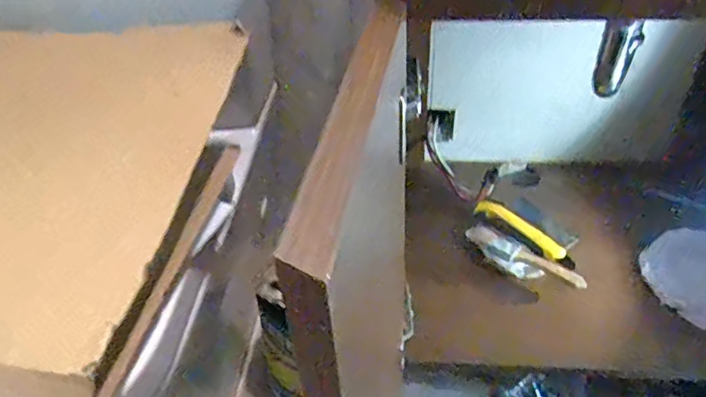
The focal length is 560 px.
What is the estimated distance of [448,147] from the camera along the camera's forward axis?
1038 mm

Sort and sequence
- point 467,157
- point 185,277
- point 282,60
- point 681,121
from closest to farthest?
point 185,277 < point 681,121 < point 282,60 < point 467,157

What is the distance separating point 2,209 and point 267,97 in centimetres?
38.2

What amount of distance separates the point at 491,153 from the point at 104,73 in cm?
63.5

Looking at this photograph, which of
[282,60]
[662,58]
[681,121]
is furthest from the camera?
[282,60]

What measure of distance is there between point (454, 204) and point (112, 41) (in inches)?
20.72

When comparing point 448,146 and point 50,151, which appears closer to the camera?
point 50,151

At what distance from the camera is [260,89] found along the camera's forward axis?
0.85 meters

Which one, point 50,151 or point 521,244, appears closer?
point 50,151

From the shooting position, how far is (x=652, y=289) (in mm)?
824

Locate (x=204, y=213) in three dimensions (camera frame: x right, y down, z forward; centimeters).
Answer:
(-15.3, 1.5, 57.4)

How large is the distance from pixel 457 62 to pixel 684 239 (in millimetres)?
396

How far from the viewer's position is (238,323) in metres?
0.87

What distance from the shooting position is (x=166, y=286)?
0.51 m

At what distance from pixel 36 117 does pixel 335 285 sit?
47.7cm

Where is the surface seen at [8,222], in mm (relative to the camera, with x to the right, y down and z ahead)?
(-403, 28, 654)

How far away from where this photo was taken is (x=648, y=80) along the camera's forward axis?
65.8cm

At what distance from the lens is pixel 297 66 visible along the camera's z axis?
86.8cm

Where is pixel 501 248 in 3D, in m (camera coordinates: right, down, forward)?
(0.210, 0.070, 0.790)

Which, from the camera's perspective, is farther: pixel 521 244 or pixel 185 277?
pixel 521 244

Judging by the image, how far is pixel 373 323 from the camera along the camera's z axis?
0.89 metres

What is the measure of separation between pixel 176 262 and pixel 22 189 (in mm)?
283

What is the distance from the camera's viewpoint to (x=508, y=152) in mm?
973
